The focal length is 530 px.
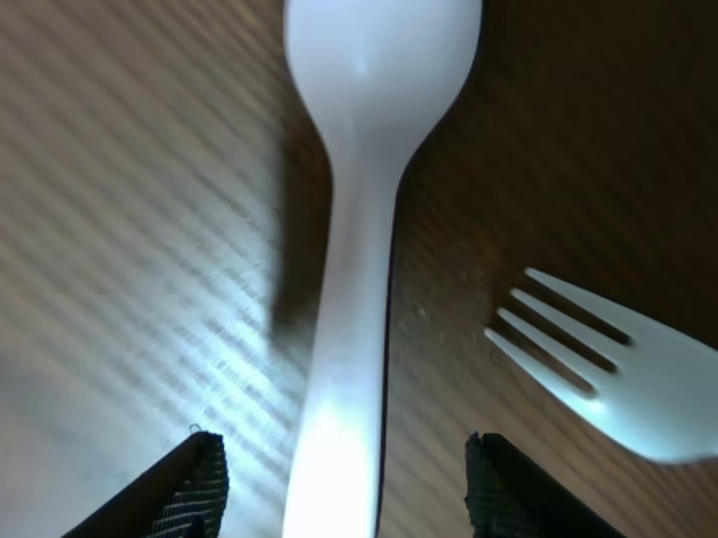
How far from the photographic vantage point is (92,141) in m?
0.106

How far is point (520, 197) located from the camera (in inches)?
4.24

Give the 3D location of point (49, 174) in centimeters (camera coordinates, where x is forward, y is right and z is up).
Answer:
(10.8, -6.5, 2.0)

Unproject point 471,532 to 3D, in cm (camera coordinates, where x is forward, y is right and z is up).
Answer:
(13.1, 2.8, -6.5)

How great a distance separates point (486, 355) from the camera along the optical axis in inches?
4.62

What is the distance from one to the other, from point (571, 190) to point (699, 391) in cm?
4.8

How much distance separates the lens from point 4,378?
0.399ft

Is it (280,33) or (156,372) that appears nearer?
(280,33)

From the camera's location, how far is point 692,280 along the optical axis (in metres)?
0.112

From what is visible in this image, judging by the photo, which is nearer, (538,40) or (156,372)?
(538,40)

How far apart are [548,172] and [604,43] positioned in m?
0.025

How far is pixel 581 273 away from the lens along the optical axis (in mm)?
112

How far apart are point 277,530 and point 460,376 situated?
61 millimetres

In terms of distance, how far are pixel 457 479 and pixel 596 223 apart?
6.7 centimetres

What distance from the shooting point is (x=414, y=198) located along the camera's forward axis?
0.354 ft

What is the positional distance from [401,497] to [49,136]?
113mm

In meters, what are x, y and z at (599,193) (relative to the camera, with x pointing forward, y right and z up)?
(0.107, 0.048, 0.015)

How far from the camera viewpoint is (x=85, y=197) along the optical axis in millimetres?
109

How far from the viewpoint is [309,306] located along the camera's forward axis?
4.53 inches

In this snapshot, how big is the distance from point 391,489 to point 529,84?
9.5cm
